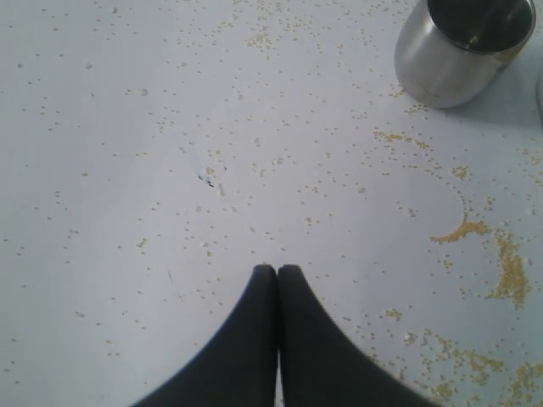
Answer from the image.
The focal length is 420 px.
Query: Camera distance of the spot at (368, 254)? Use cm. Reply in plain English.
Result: The spot at (368, 254) is at a depth of 28.0 centimeters.
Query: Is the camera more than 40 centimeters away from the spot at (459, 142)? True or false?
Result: False.
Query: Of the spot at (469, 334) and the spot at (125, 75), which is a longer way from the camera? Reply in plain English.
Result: In terms of distance to the camera, between the spot at (469, 334) and the spot at (125, 75) the larger belongs to the spot at (125, 75).
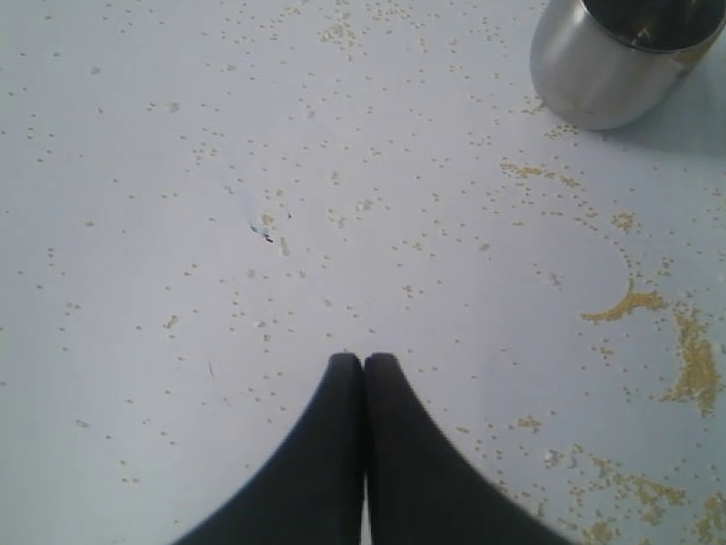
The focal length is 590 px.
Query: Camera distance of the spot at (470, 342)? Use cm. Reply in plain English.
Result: The spot at (470, 342) is at a depth of 28.2 centimeters.
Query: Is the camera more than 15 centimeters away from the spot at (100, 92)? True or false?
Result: True.
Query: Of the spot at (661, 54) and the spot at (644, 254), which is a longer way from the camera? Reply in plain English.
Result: In terms of distance to the camera, between the spot at (661, 54) and the spot at (644, 254) the larger belongs to the spot at (644, 254).
